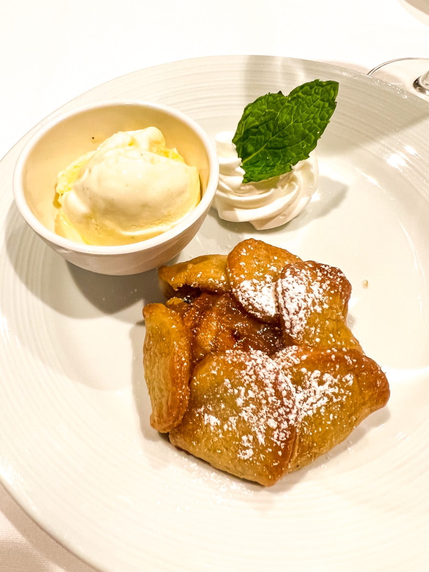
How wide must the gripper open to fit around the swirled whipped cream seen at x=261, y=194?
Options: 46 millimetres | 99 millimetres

46 millimetres

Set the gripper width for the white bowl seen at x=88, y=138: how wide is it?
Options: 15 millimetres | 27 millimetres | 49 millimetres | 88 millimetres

88 millimetres

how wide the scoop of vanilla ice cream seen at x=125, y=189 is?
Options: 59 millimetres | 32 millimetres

59 millimetres

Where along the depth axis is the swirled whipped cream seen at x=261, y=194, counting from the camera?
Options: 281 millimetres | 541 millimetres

281 millimetres

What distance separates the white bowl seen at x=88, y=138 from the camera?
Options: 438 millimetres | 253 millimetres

253 millimetres

